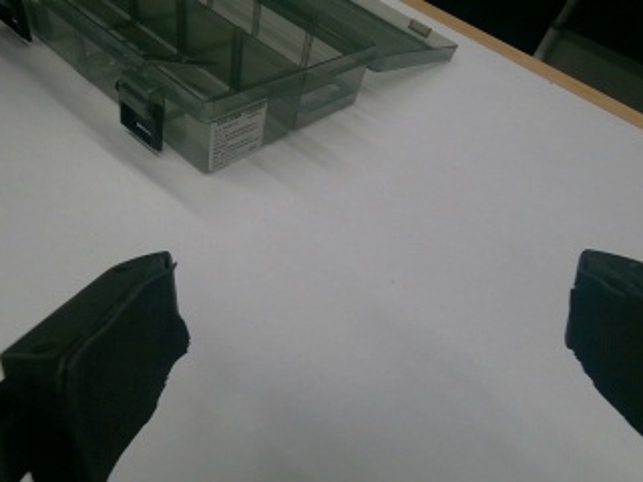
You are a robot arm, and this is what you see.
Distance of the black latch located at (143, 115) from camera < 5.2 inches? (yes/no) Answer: no
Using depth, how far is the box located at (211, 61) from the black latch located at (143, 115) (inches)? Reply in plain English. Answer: Close to 3.2 inches.
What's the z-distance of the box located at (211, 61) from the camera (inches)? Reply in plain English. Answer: Its depth is about 10.5 inches.
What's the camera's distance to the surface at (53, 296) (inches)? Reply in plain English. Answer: It's roughly 6.3 inches from the lens.
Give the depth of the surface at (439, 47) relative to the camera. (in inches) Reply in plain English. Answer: That's 14.7 inches.
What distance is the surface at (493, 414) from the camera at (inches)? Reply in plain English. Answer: Maybe 6.5 inches.
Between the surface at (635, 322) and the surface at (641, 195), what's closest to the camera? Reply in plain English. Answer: That's the surface at (635, 322).
